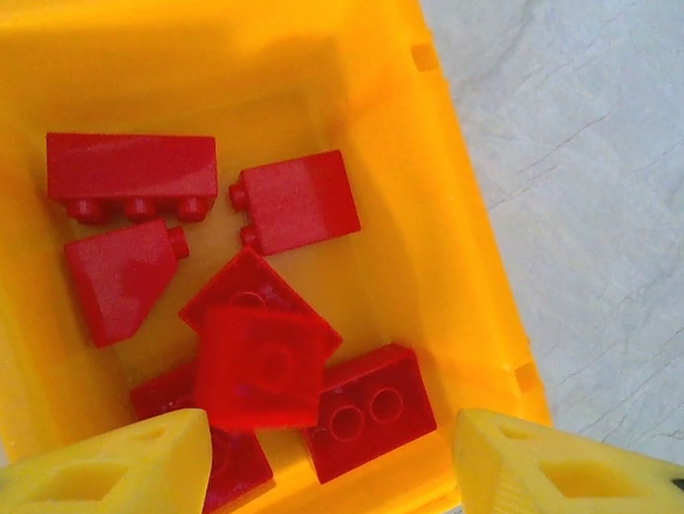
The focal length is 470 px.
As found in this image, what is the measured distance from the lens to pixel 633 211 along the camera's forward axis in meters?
0.240

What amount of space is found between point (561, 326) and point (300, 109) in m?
0.156

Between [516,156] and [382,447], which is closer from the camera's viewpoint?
[382,447]

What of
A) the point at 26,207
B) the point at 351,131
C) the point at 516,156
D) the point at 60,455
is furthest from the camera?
the point at 516,156

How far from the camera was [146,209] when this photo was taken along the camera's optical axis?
14.2 centimetres

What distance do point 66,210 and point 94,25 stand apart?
6.3 cm

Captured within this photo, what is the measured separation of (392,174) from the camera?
0.485 feet

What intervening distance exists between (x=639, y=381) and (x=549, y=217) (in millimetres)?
97

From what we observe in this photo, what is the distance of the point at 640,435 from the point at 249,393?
0.212 m

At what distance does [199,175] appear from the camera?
146mm

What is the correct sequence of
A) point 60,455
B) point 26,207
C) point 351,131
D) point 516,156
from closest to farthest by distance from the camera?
1. point 60,455
2. point 26,207
3. point 351,131
4. point 516,156

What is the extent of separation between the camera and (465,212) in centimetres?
12.5

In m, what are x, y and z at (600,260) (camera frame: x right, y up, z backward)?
(0.127, -0.002, -0.233)

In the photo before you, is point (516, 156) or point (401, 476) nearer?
point (401, 476)

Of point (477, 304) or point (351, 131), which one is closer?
point (477, 304)

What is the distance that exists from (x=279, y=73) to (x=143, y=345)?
108mm

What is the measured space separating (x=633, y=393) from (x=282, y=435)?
0.177 meters

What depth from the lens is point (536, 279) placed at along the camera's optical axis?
0.221 m

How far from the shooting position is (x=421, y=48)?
0.122 metres

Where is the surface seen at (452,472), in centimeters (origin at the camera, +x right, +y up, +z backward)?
(3.8, -7.4, -16.3)

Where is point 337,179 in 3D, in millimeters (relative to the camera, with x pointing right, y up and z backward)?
(-2, 28, -171)

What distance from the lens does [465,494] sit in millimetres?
88

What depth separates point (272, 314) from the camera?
0.132 meters
